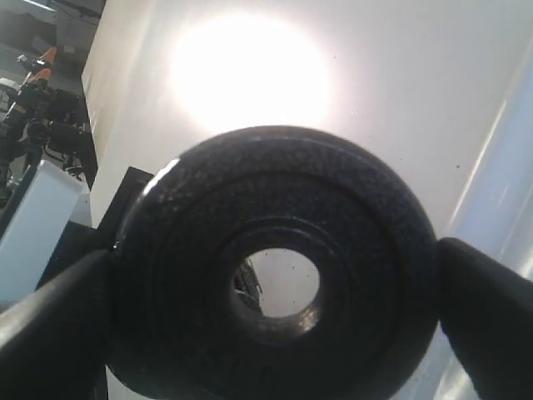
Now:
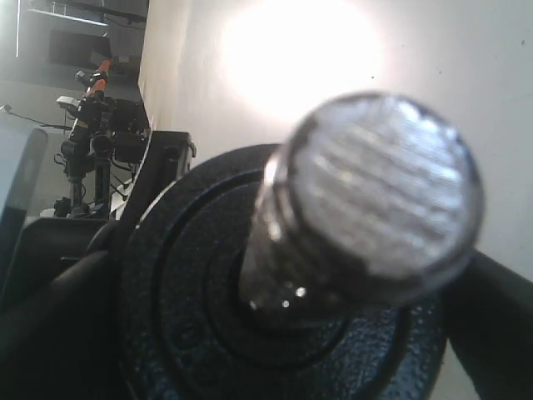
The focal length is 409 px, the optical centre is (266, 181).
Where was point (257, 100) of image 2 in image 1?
[198, 116]
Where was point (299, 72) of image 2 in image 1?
[232, 100]
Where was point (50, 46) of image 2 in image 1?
out of view
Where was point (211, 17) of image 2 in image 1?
[167, 37]
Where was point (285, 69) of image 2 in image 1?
[222, 96]
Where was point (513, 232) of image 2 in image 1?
hidden
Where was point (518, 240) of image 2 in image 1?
hidden
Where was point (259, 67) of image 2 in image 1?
[203, 90]
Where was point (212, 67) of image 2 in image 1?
[163, 80]
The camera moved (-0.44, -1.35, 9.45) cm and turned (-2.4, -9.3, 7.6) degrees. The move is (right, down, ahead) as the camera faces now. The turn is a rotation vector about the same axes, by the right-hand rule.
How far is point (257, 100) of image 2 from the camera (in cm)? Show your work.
Same point in image 1: (198, 116)
Lens distortion: small
Without the rotation = (198, 116) rotated by (2.4, 9.3, -7.6) degrees = (256, 105)
Disparity in y = 105 − 100 = 5 px, too small to triangulate
Estimated depth ≈ 39.2 cm
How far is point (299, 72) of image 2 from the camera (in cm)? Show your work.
Same point in image 1: (232, 100)
Lens distortion: small
Without the rotation = (232, 100) rotated by (2.4, 9.3, -7.6) degrees = (287, 83)
Disparity in x = 287 − 299 = -12 px
Pixels from centre = 287 − 266 = 21 px
Depth = (focal length × move right − pixels from centre × move ahead) / disparity = (409 × (-0.44) − 21 × 9.45) / (-12) = (-179.96 − 198.45) / (-12) = -378.41 / (-12) = 31.5 cm
